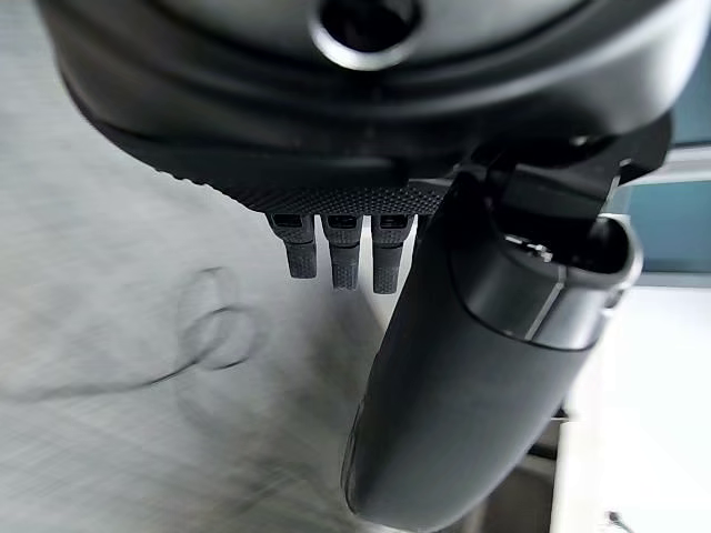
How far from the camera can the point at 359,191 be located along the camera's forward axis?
8.3cm

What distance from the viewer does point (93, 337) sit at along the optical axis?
0.586m

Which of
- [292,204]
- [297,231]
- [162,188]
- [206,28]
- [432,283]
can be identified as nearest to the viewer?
[206,28]

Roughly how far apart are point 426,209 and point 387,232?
4.4 cm

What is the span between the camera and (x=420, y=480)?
7.6 centimetres

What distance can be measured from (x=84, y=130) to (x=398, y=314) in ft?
2.382

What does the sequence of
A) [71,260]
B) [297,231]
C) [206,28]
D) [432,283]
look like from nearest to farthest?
[206,28]
[432,283]
[297,231]
[71,260]

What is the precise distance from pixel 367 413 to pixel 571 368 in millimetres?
46

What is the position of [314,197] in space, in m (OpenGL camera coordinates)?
(-0.016, 0.022, -0.091)

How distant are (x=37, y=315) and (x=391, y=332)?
0.693m

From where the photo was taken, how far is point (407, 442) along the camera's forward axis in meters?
0.072

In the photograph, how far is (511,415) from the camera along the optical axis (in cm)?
6.5

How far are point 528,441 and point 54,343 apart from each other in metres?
0.726

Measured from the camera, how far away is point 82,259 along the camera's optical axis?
1.861 feet

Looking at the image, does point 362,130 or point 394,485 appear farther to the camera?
point 394,485

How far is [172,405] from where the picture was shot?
0.706m

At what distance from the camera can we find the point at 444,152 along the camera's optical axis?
0.178ft

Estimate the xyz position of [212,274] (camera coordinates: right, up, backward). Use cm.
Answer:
(-36.1, 1.0, -75.9)

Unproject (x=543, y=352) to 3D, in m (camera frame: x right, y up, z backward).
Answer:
(0.029, -0.013, -0.058)

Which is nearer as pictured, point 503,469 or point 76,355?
point 503,469

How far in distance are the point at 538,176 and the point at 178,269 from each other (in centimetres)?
77.3

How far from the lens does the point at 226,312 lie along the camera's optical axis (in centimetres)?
79.3

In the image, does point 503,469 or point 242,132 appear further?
point 503,469
